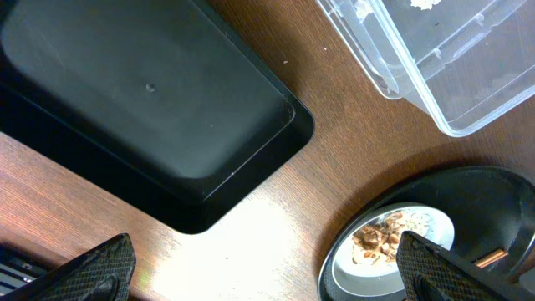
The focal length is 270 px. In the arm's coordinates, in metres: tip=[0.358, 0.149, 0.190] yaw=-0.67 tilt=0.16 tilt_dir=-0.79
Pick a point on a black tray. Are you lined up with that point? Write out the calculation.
Black tray: pixel (144, 99)
Spot straight below the gripper: (237, 96)
Error right in the picture ~ -0.089 m
Error up in the picture ~ 0.001 m
Picture right, in the arm's axes = (cos(yaw), sin(yaw)) = (cos(-0.67), sin(-0.67)) = (0.784, -0.621)
Picture up, in the arm's axes = (-sin(yaw), cos(yaw)) = (0.621, 0.784)
Move = error right * picture right + error up * picture up = -0.089 * (0.784, -0.621) + 0.001 * (0.621, 0.784) = (-0.069, 0.056) m
Target = tip + move = (0.358, 0.149) + (-0.069, 0.056) = (0.289, 0.205) m
Distance to move = sqrt((-0.069)**2 + 0.056**2) = 0.089 m
Lined up (within 0.02 m)? 0.089 >= 0.02, so no
